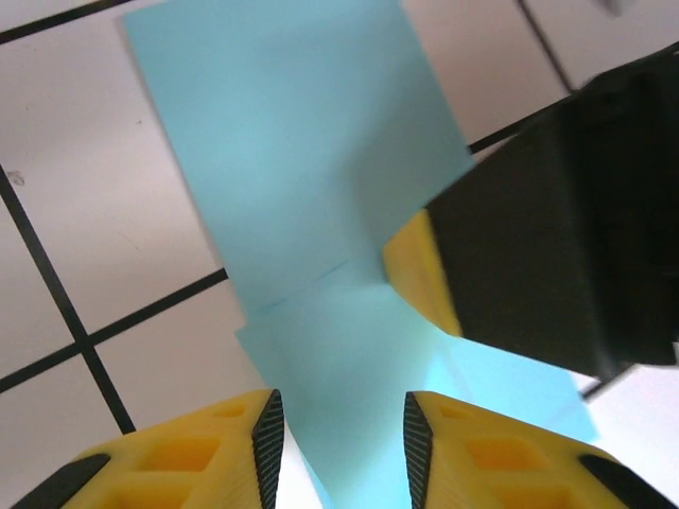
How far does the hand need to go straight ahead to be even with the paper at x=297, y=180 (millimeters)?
The along-axis distance from the fingertips to the paper at x=297, y=180 works out to 72 mm.
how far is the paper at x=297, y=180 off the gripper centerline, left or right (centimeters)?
I need to move sideways to line up with the paper at x=297, y=180, and the move is 1.6 cm left.
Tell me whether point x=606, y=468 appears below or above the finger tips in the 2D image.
In the 2D image, point x=606, y=468 is below the finger tips.
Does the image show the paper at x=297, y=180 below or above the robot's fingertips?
The paper at x=297, y=180 appears above the robot's fingertips in the image.
